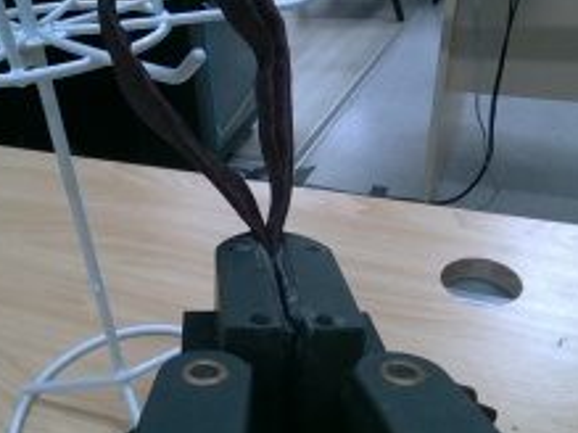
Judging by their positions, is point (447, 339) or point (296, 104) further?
point (296, 104)

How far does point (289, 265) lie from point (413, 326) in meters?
0.27

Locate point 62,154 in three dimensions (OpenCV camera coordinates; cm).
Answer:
(-9.3, -2.6, 22.7)

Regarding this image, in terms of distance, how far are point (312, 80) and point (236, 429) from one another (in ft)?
7.60

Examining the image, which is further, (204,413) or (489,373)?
(489,373)

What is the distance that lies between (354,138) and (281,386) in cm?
180.4

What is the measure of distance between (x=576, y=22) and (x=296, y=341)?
1.31 metres

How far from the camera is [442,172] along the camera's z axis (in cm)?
162.3

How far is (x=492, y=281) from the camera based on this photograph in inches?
15.03

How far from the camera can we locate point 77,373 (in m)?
0.33

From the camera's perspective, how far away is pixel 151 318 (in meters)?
0.37

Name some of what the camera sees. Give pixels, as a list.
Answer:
- dark loop strap [246,106]

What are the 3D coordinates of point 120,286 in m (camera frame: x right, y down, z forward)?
(-0.122, 0.050, 0.400)

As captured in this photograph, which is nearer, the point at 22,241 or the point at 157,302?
the point at 157,302

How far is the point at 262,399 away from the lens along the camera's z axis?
0.267ft

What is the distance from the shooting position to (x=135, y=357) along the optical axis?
0.34 m

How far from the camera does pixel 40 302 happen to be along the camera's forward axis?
15.44 inches

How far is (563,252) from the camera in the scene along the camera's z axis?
40.2 centimetres
